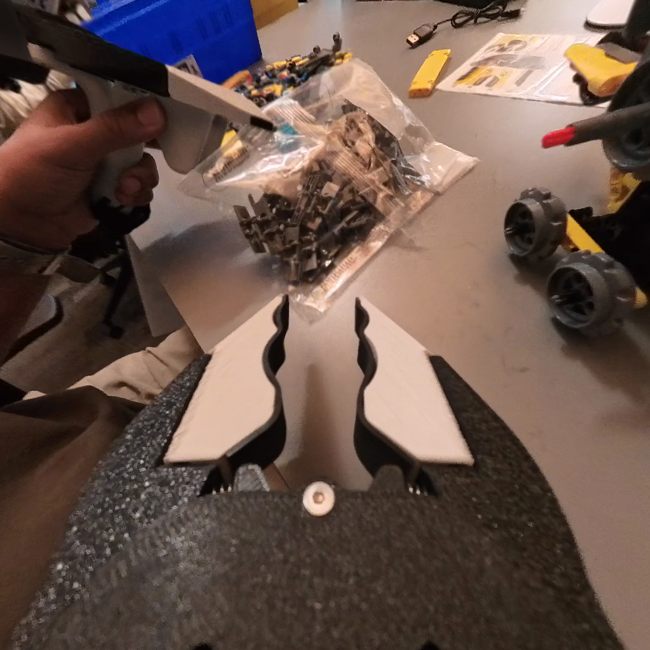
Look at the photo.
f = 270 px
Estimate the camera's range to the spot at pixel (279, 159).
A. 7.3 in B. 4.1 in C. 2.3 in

A

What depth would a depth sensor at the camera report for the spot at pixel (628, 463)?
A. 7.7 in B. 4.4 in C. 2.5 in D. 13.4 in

B

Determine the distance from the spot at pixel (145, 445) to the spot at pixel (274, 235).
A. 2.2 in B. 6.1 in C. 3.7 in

B

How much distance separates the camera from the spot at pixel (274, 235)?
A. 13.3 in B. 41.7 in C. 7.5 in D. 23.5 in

C

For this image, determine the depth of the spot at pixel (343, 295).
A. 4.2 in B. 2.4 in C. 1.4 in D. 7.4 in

D

